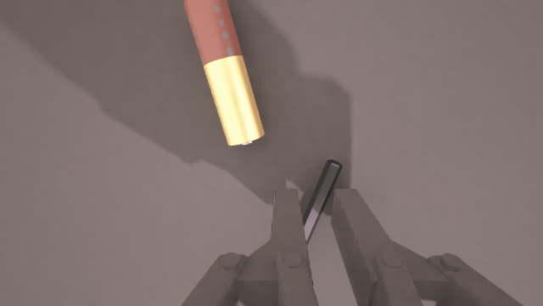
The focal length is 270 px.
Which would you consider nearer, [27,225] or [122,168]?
[122,168]

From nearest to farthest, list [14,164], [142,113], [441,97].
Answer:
[441,97] → [142,113] → [14,164]

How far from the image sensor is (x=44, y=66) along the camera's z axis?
116 millimetres

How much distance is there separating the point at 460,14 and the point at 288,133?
0.220 feet

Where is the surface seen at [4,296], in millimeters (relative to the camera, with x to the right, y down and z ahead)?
(-166, 89, 166)

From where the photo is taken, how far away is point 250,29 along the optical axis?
3.80 inches

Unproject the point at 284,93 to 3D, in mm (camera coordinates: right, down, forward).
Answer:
(5, -23, 101)

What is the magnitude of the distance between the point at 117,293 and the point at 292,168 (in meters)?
0.12

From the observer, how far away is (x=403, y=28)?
88mm

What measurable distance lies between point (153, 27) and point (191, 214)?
0.08 metres

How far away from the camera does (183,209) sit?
12.3 cm

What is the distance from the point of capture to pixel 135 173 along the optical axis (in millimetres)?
123

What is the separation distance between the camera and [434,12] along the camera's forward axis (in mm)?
85

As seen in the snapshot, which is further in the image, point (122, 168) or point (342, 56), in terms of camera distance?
point (122, 168)

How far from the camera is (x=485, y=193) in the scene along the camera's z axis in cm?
9.7

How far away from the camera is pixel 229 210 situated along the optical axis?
11.9 cm

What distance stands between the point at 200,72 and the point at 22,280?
0.17 meters

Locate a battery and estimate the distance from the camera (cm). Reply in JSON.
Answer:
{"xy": [225, 70], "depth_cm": 8.8}
